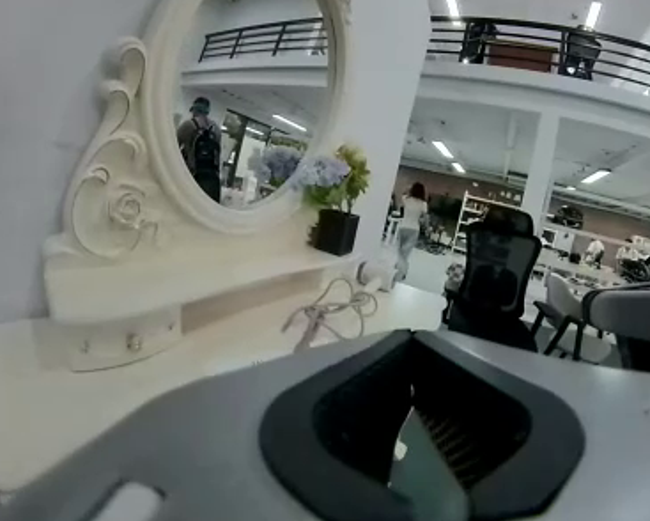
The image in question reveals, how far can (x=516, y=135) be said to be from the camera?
311.4cm

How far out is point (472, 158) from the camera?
172.67 inches

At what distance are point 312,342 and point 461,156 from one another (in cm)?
518.6

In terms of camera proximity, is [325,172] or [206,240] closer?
[206,240]

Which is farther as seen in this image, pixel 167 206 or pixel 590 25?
pixel 590 25

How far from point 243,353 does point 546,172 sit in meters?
3.247

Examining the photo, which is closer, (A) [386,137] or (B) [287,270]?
(B) [287,270]

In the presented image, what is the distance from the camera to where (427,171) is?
5.164 m

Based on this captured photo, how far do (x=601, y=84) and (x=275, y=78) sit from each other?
366.1cm

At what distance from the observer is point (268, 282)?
64.5 centimetres

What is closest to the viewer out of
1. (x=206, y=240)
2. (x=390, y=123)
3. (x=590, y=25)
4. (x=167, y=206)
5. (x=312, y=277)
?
(x=167, y=206)

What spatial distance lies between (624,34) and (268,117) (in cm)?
660.5

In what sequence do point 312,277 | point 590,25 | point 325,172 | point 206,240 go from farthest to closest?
point 590,25 > point 312,277 > point 325,172 > point 206,240

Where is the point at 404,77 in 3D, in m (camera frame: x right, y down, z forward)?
(0.333, -0.866, 1.035)

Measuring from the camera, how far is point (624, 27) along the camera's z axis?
1560 mm

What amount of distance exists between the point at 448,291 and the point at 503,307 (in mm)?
498

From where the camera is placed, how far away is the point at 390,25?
765 mm

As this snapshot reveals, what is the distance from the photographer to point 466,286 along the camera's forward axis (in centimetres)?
168.8

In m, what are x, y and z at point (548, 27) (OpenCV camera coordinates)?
(2.760, -3.052, 1.812)

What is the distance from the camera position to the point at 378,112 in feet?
3.065

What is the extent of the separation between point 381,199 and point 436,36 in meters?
3.501

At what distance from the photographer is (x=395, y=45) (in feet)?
2.795

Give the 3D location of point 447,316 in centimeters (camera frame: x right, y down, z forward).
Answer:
(74.8, 38.3, 159.5)
